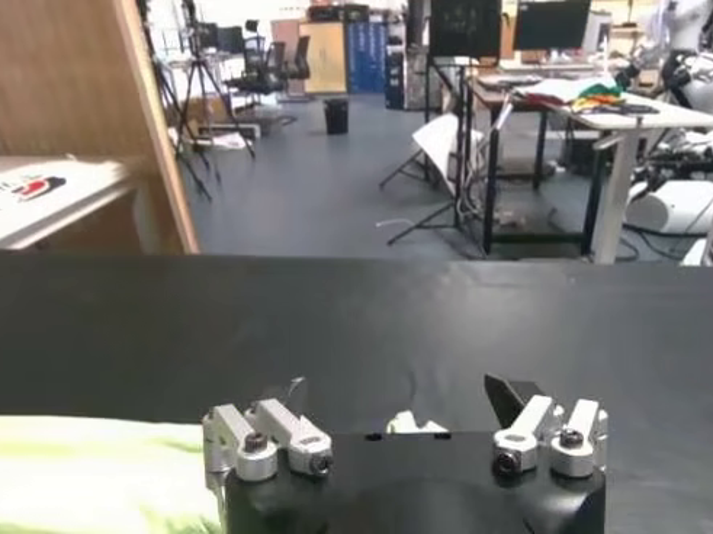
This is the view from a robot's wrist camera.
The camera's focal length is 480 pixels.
| farther from lens, pixel (450,263) or pixel (35,189) | Pixel (35,189) |
| pixel (113,109) depth from viewpoint | 4.7 ft |
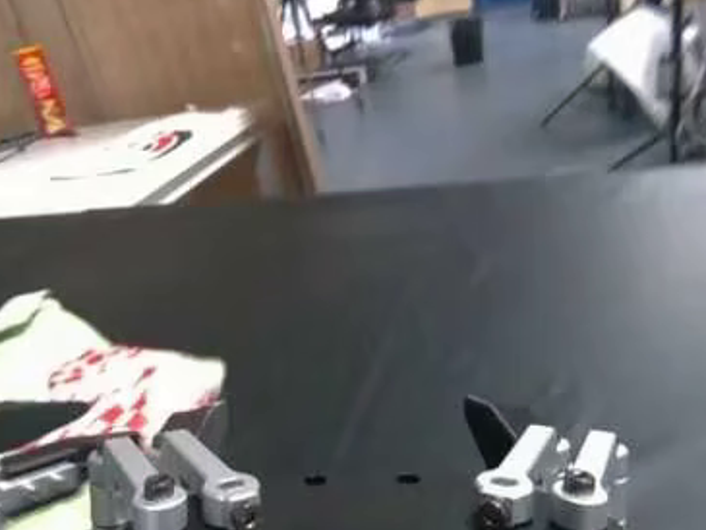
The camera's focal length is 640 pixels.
| farther from lens, pixel (109,173) or pixel (387,31) | Pixel (387,31) |
| pixel (552,320) depth from viewpoint | 1.4 ft |
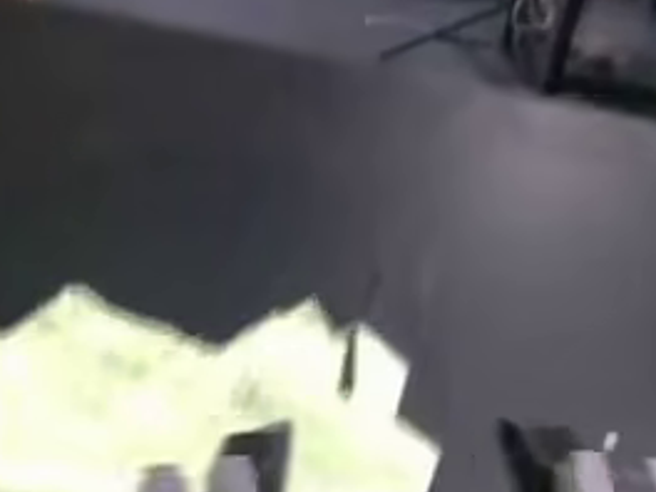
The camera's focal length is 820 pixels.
| farther from lens, pixel (3,28) or pixel (421,58) | Pixel (421,58) |
| pixel (647,3) depth from viewpoint | 10.3 ft |
